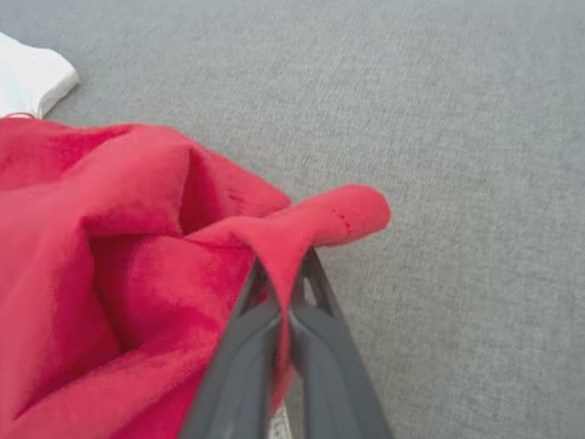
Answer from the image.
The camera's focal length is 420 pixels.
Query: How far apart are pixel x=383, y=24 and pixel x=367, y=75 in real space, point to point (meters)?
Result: About 0.049 meters
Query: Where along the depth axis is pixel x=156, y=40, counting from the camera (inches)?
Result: About 10.3 inches
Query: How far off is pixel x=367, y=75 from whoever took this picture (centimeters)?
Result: About 21.4 centimeters
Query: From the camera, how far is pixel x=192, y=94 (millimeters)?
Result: About 225 millimeters
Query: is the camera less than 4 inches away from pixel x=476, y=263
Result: No
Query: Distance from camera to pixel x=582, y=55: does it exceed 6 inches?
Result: Yes
